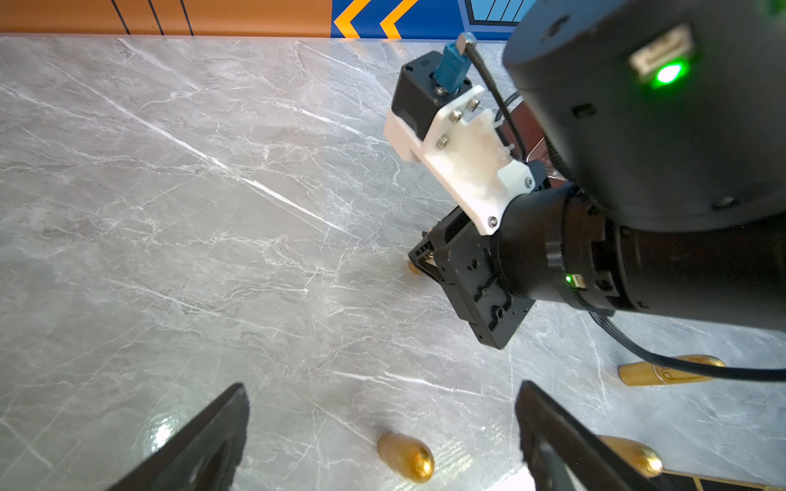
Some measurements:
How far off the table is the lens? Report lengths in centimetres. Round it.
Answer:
Approx. 23 centimeters.
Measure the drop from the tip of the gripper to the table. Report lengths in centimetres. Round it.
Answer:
Approx. 13 centimeters.
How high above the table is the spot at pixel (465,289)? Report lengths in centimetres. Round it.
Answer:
Approx. 11 centimeters.
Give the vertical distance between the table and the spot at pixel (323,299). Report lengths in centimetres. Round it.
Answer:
Approx. 0 centimeters.
